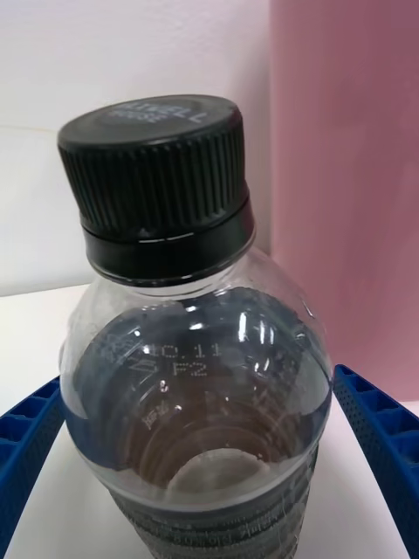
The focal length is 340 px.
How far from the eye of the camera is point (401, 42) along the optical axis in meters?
0.10

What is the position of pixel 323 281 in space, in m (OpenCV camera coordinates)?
(0.056, 0.000, 0.167)

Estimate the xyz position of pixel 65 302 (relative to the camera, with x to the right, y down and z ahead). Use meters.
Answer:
(-0.127, 0.019, 0.305)

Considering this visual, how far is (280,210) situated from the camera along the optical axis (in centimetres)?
17.3

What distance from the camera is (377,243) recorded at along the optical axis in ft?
0.46

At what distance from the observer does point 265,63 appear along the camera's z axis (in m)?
0.23

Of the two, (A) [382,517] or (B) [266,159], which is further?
(B) [266,159]

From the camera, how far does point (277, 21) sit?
0.13 meters

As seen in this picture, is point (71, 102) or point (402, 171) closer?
point (402, 171)

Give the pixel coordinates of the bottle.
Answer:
(196,393)

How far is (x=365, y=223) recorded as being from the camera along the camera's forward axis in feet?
0.45

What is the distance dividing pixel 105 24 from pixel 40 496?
0.899ft

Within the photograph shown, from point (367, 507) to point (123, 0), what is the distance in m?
0.31

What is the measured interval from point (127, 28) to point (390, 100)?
179 mm

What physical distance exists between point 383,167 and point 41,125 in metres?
0.23

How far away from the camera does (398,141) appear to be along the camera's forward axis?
0.373 ft

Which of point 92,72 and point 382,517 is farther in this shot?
point 92,72

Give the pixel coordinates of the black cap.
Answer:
(157, 175)

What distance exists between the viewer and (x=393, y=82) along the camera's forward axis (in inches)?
4.12
